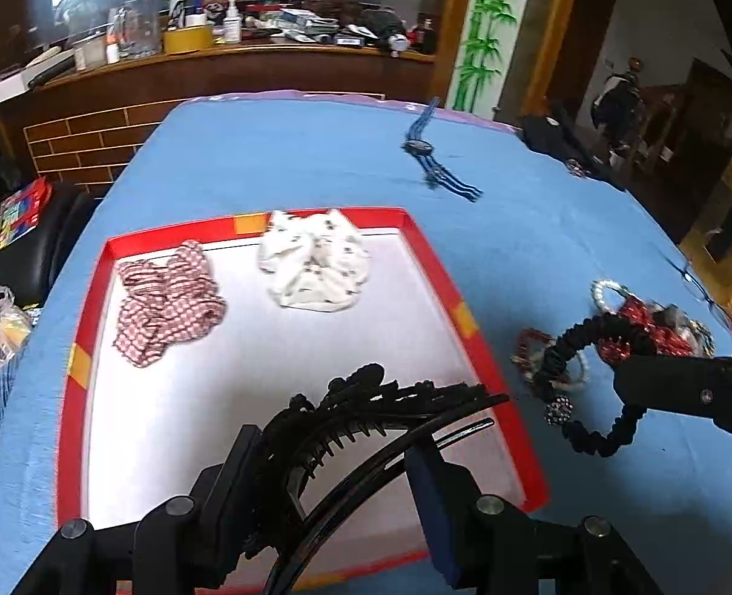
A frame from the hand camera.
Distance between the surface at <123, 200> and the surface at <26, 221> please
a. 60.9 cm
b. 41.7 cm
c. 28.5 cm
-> a
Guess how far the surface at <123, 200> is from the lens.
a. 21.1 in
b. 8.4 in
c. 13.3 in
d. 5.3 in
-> c
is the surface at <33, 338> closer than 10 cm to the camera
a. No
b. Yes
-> a
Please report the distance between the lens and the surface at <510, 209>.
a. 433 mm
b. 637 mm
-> a
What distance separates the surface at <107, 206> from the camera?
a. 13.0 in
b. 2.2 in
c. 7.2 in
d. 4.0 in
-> a
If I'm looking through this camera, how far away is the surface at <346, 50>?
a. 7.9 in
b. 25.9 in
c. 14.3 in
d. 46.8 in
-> b
